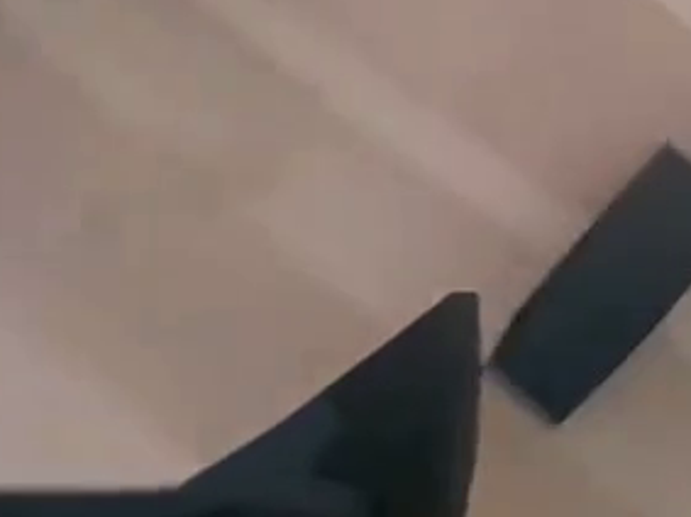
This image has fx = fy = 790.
which one closer to camera, the surface at x=372, y=125 or the surface at x=548, y=328?
a) the surface at x=372, y=125
b) the surface at x=548, y=328
Answer: b
What's the camera's distance to the small dark flat strip seen at x=614, y=279?
a) 6.0 in
b) 14.9 in
c) 9.5 in
Answer: a
please estimate depth for the surface at x=240, y=328
a) 7.6 in
b) 4.9 in
c) 3.1 in
Answer: a
What's the distance to the surface at x=303, y=342 from the camera position?
a) 7.5 in
b) 14.6 in
Answer: a
how far away is the surface at x=626, y=10 from the camera in this shot
a) 3.7 in
b) 11.6 in
c) 2.1 in
d) 6.6 in
Answer: d
I want to know how far the small dark flat strip seen at x=614, y=279 is from the surface at x=303, y=342.
a) 5.1 in
b) 2.9 in
Answer: b
What's the distance from my viewpoint to the surface at x=448, y=140?
a) 4.7 in
b) 7.1 in
c) 10.6 in
d) 3.2 in
Answer: b
